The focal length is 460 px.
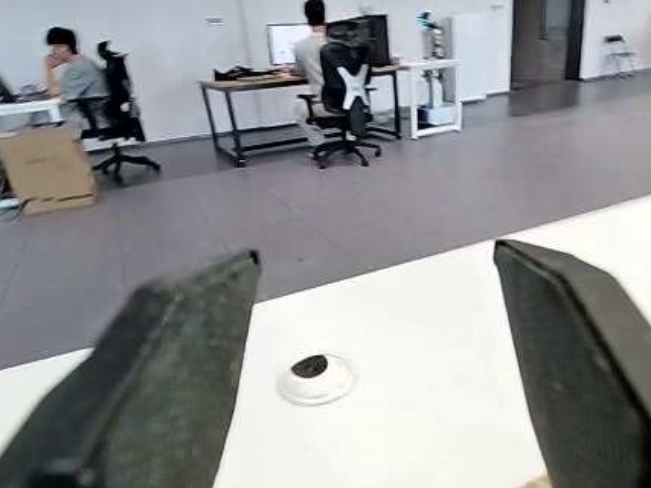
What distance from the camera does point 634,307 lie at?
6.3cm

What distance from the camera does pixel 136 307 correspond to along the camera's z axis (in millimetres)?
68

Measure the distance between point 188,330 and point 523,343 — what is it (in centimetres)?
5.7

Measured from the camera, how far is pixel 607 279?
68 millimetres

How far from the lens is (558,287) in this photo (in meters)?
0.07

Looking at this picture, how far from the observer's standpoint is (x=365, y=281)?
501 millimetres

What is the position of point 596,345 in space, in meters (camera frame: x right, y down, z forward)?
(0.036, 0.013, 0.059)

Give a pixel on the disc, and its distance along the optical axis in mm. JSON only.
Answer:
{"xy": [314, 377], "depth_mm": 373}

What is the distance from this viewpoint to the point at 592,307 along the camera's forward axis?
6.3 cm

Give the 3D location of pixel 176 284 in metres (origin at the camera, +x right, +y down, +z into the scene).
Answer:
(-0.023, 0.006, 0.073)

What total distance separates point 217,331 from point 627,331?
0.06m

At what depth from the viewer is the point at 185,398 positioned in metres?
0.07

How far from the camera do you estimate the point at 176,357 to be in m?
0.07
